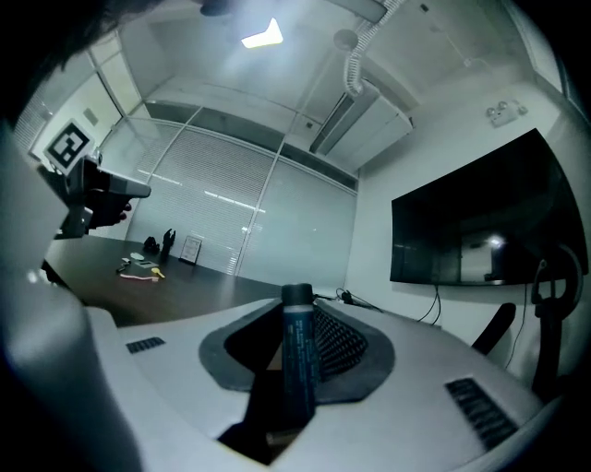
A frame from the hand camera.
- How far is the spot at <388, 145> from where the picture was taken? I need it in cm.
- About 135cm from the camera.
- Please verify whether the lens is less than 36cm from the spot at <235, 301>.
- nope
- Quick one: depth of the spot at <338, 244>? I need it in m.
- Approximately 1.74m.
